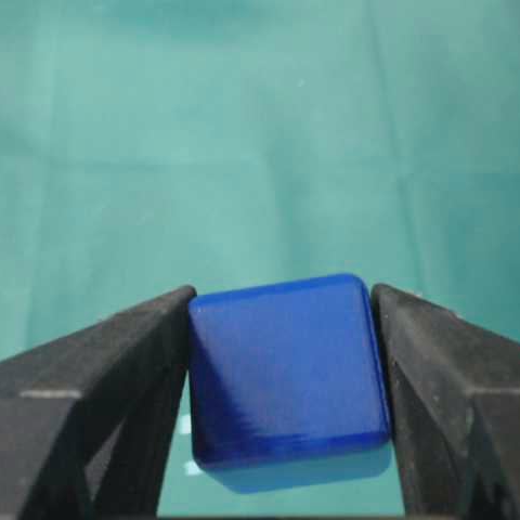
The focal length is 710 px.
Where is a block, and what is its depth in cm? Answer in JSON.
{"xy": [287, 367], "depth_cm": 14.1}
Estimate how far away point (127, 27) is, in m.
0.485
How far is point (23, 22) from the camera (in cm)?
47.4
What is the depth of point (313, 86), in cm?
48.9
